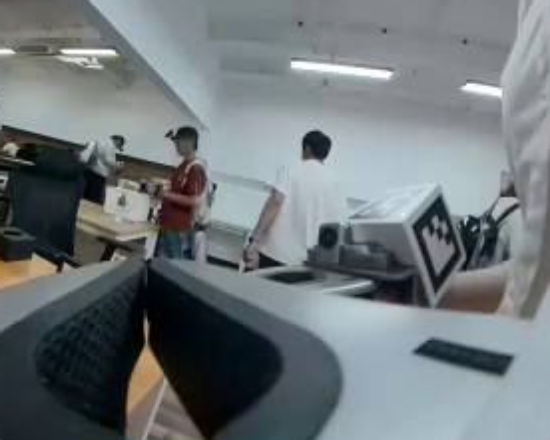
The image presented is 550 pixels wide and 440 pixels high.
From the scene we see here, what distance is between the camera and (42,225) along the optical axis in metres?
1.264

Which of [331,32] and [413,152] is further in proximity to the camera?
[413,152]

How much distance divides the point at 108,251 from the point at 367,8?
3.762 m

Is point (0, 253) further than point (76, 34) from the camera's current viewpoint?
No

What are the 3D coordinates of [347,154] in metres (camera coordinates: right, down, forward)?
(1.183, -0.991, 5.077)

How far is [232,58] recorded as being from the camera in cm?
450.0

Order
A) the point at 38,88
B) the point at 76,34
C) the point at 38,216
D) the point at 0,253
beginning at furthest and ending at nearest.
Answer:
the point at 38,88
the point at 76,34
the point at 38,216
the point at 0,253

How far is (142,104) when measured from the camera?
471.1cm

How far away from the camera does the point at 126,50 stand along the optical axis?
2.043m

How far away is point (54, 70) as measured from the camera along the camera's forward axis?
4.477 meters

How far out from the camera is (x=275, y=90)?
16.215 feet

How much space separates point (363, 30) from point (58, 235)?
4181 mm

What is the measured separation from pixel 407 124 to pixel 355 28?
202.8cm

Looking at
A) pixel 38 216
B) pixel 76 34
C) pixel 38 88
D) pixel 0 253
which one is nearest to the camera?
pixel 0 253

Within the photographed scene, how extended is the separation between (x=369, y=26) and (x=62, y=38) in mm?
5067

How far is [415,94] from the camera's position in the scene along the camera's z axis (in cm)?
493.3

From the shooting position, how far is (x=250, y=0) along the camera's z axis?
3.151 m

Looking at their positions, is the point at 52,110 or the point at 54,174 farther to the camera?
the point at 52,110

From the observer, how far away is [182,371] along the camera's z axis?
0.321ft

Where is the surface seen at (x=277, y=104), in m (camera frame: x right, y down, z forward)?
(0.132, -1.870, 4.960)

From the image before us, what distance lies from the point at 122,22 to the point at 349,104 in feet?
13.397

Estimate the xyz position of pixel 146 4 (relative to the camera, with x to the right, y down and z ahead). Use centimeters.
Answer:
(-98.9, -185.6, 200.6)

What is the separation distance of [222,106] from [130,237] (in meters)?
3.649
